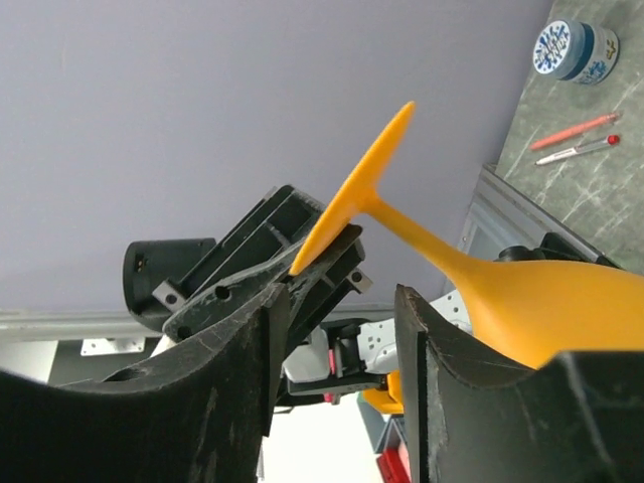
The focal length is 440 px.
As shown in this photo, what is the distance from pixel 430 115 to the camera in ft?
2.131

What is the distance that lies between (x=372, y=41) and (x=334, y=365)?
430 mm

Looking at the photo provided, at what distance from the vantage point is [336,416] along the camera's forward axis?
2512 mm

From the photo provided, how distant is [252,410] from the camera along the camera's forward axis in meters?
0.098

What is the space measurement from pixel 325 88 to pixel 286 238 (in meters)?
0.428

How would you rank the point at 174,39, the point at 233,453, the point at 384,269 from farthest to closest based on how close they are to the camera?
the point at 384,269, the point at 174,39, the point at 233,453

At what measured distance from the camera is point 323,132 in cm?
63.6

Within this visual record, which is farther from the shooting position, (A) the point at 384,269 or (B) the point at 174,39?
(A) the point at 384,269

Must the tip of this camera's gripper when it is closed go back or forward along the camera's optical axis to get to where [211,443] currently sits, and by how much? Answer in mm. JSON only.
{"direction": "back", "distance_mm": 76}

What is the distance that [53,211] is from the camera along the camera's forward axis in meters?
0.631

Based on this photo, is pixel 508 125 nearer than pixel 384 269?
Yes

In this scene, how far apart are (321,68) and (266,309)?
0.537m

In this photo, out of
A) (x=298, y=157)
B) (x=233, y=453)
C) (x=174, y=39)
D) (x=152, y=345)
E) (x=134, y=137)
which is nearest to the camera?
(x=233, y=453)

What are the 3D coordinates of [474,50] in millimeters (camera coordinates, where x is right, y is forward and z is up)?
(221, 610, 276)

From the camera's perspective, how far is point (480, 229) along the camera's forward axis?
723 mm

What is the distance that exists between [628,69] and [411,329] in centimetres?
52.5

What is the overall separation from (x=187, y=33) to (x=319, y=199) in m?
0.288

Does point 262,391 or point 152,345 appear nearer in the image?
point 262,391

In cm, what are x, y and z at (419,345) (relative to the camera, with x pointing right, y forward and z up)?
(2.0, 9.0, -2.2)

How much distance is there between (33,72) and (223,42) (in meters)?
0.224

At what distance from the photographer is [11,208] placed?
24.39 inches

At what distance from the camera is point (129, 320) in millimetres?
715

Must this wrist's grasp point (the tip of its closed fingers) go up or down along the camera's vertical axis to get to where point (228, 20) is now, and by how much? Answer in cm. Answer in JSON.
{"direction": "up", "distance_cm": 28.9}

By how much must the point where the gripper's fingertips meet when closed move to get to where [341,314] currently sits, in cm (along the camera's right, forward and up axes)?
(3.1, 66.1, -11.7)

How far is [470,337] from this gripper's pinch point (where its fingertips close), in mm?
63

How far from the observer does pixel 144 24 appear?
20.97 inches

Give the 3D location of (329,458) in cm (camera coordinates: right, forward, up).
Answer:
(4.5, 240.1, -119.2)
